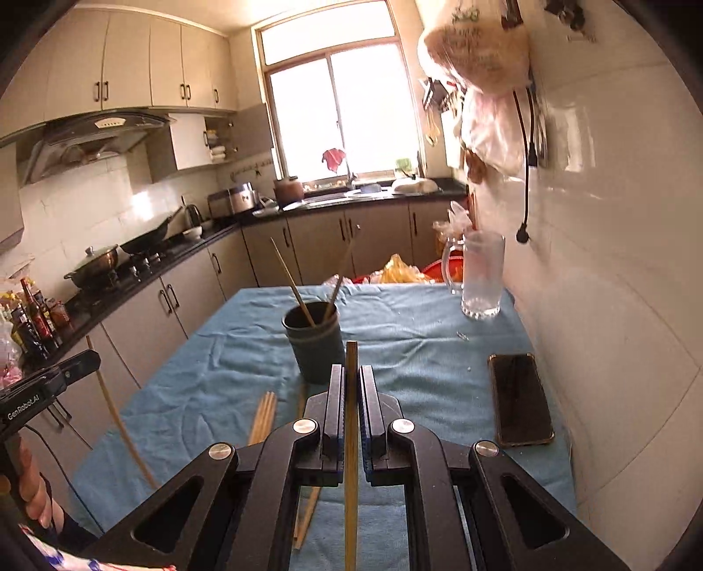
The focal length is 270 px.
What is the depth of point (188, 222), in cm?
173.3
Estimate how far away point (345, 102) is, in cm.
166.8
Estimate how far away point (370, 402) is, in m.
0.093
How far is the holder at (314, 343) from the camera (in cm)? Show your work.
True span ≈ 7.3 cm
Opposite edges: (293, 352), (340, 335)
Apparent span = √((340 − 293)² + (352 − 335)²) = 50 px
Depth = focal length × true span / apparent span = 270 × 7.3 / 50 = 39.4 cm
